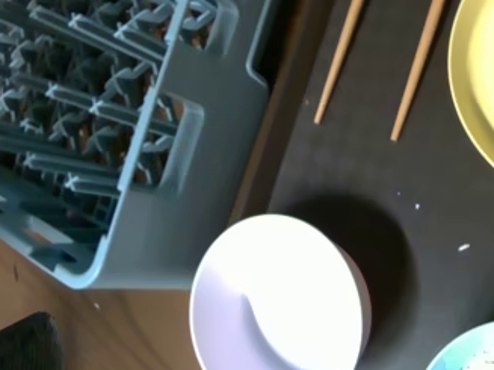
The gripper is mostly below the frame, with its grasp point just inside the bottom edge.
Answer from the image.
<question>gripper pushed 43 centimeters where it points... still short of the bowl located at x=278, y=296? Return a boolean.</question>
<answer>False</answer>
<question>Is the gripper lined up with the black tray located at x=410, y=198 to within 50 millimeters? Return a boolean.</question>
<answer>False</answer>
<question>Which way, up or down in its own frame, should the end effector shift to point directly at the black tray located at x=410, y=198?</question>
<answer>The gripper should go down.</answer>
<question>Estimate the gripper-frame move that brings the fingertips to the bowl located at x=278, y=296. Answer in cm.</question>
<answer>It's 1.3 centimeters to the left, 14.1 centimeters down and 20.0 centimeters forward in the gripper's frame.</answer>
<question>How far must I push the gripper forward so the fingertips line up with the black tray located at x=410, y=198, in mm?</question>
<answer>Roughly 201 millimeters ahead of the tips.</answer>
